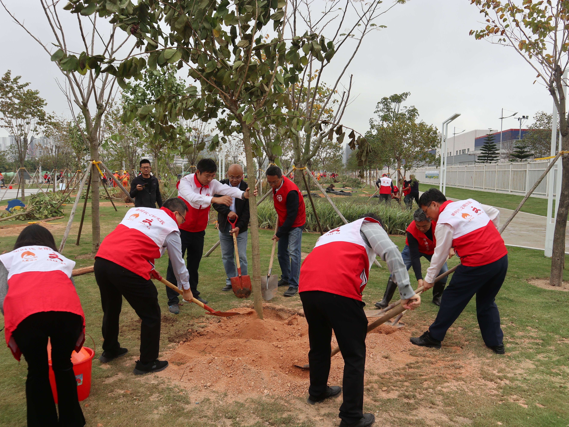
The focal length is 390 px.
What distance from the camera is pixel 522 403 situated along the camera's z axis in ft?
9.77

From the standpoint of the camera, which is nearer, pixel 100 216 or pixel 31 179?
pixel 100 216

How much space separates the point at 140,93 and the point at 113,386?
9677mm

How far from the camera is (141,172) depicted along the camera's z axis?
764 centimetres

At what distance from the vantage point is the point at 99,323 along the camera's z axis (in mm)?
4420

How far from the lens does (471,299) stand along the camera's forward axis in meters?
5.70

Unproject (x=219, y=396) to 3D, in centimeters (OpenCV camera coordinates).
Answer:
(-51, 143, 303)

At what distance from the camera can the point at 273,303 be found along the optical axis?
538cm

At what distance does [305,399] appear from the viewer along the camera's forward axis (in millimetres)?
3053

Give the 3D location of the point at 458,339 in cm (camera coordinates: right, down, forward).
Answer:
(186, 135, 421)

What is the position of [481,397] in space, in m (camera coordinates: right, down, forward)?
(1.54, 1.43, 3.07)

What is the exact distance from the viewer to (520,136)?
171 ft

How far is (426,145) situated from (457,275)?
2163cm

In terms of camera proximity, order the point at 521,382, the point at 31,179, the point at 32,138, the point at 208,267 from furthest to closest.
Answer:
the point at 31,179 > the point at 32,138 > the point at 208,267 > the point at 521,382

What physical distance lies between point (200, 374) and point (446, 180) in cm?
3499

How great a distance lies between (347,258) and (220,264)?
5077 millimetres

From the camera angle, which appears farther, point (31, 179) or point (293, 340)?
point (31, 179)

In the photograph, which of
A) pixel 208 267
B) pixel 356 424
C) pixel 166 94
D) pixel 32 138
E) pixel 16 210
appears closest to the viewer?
pixel 356 424

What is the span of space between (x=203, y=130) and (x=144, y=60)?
1309cm

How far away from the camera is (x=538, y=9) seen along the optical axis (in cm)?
591

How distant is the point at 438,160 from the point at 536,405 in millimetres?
31115

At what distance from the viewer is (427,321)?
4.75 meters

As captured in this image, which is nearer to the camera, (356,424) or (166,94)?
(356,424)
